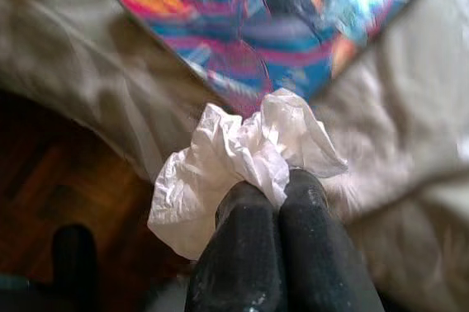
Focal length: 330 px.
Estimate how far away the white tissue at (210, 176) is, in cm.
10.9
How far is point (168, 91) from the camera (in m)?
0.220
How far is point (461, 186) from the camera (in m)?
0.226
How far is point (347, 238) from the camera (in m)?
0.064
